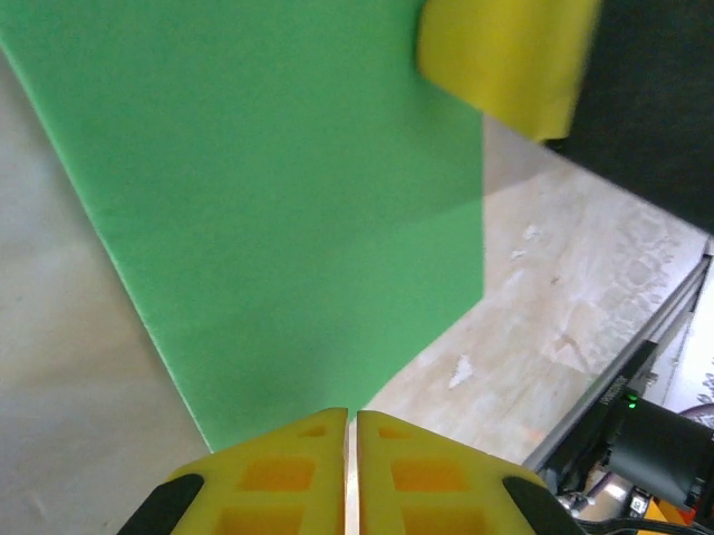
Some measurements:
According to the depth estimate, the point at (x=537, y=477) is 66 mm from the camera.
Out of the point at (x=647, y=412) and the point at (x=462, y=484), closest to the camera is the point at (x=462, y=484).
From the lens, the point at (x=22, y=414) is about 63 mm away.
